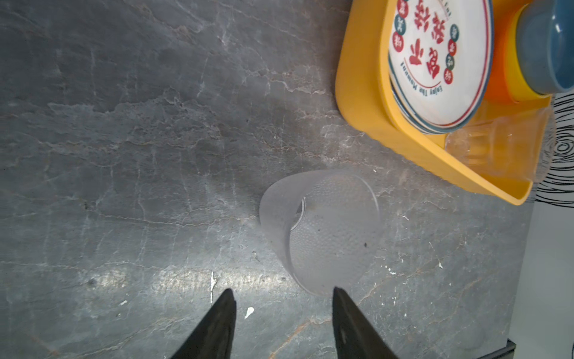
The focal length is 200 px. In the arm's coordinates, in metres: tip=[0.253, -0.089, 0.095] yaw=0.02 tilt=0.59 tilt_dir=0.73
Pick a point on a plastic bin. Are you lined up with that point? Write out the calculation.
Plastic bin: pixel (363, 102)
Spot straight below the gripper: (235, 236)
Error right in the picture ≈ 0.094 m
Error up in the picture ≈ 0.104 m
Picture right, in the arm's axes = (cos(yaw), sin(yaw)) = (cos(0.02), sin(0.02)) = (1.000, 0.020)
Picture up, in the arm's axes = (-sin(yaw), cos(yaw)) = (-0.020, 1.000)
Move = error right × picture right + error up × picture up = 0.094 × (1.000, 0.020) + 0.104 × (-0.020, 1.000) = (0.092, 0.106) m
Target = tip + move = (0.253, -0.089) + (0.092, 0.106) = (0.345, 0.017) m
Length of the move = √(0.092² + 0.106²) = 0.140 m
Lined up (within 0.02 m)? 0.140 ≥ 0.02, so no
